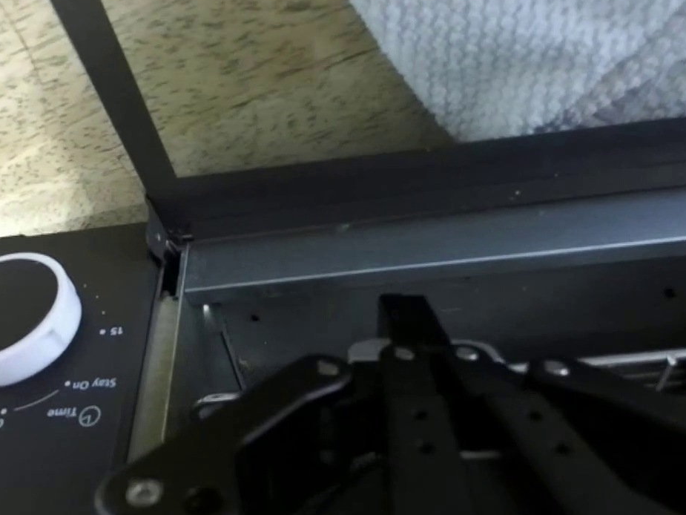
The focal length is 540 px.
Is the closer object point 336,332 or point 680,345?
point 336,332

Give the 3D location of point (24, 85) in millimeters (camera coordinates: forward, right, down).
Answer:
(181, -110, -59)

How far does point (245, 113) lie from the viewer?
0.194 meters

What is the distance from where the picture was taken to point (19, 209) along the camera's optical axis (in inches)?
8.49

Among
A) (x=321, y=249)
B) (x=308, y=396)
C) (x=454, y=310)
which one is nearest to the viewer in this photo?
(x=308, y=396)

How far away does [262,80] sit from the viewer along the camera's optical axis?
18.6 cm

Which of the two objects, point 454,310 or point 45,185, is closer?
point 45,185

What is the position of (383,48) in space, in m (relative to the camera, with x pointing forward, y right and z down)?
(0.170, 0.012, -0.065)

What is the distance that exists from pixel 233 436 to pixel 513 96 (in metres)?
0.135

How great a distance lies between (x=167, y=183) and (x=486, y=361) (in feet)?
0.368

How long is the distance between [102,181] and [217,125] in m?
0.054

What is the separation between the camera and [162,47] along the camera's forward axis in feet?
0.575

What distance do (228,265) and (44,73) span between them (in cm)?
9.0

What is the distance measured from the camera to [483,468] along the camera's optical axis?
94mm

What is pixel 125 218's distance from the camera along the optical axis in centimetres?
22.2

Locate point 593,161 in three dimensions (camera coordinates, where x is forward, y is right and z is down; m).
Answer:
(0.189, 0.084, -0.032)

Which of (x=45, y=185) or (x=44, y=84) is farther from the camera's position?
(x=45, y=185)

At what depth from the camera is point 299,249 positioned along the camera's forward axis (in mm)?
197

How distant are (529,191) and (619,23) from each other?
0.057 metres

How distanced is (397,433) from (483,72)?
12.2cm

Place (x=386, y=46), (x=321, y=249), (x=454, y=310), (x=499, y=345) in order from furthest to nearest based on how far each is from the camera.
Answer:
(x=499, y=345), (x=454, y=310), (x=321, y=249), (x=386, y=46)

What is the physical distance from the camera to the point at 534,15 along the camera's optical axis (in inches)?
6.27

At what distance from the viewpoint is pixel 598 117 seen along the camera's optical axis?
0.606 feet
